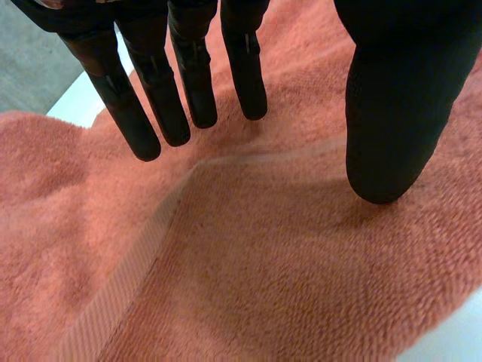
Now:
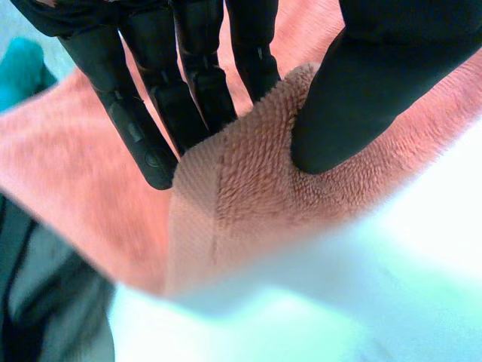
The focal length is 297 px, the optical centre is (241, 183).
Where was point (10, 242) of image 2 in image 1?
out of view
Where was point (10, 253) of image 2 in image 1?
out of view
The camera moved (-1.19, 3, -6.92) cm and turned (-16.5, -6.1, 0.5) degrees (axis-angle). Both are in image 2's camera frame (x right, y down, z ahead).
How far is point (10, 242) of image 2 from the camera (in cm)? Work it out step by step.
In image 1: out of view, so can't triangulate
Depth ≈ 21.9 cm
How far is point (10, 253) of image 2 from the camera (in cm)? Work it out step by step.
In image 1: out of view, so can't triangulate
Depth ≈ 21.5 cm
